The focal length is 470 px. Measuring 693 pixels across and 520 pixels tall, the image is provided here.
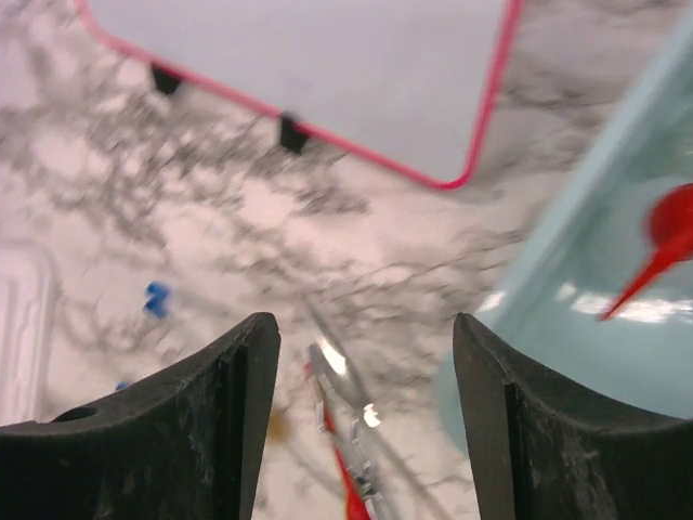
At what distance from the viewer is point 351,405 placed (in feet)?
1.258

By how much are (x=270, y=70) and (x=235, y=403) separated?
1.060 ft

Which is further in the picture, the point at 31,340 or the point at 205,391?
the point at 31,340

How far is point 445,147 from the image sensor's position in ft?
1.045

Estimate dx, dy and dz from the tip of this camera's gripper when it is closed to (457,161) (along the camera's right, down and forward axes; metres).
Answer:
(0.071, -0.087, 0.169)

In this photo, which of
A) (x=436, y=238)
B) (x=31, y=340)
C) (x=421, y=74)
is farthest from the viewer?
(x=31, y=340)

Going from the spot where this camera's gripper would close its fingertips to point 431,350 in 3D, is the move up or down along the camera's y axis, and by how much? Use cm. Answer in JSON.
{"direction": "down", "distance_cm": 5.1}

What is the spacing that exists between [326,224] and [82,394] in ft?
0.989

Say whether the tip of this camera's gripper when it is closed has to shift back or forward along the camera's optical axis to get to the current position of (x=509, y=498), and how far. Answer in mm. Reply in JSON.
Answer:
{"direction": "back", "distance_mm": 69}

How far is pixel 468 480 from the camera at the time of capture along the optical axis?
1.138 feet

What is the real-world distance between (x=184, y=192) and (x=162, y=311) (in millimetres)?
114

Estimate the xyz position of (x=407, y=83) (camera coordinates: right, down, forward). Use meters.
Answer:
(0.040, -0.115, 0.306)

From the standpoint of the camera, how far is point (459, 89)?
28.7 cm

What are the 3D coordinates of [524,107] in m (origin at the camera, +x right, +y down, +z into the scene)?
(0.139, -0.119, 0.357)

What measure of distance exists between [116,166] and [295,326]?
10.05 inches

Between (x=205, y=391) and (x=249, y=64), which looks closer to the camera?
(x=205, y=391)

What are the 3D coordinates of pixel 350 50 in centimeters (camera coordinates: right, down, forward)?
(0.3, -14.2, 31.8)

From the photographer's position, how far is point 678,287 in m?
0.307

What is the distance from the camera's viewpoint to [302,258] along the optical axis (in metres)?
0.410

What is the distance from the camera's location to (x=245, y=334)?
12.3cm

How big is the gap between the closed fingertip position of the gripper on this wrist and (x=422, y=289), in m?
0.229

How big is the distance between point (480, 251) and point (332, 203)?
0.131 metres

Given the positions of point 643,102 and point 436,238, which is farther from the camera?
point 436,238

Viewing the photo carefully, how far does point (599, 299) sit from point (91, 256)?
1.540 feet

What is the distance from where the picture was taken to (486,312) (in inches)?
8.45

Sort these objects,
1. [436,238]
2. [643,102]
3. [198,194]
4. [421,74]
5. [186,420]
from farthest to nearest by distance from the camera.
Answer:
[198,194] → [436,238] → [421,74] → [643,102] → [186,420]

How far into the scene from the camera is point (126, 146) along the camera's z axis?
488 millimetres
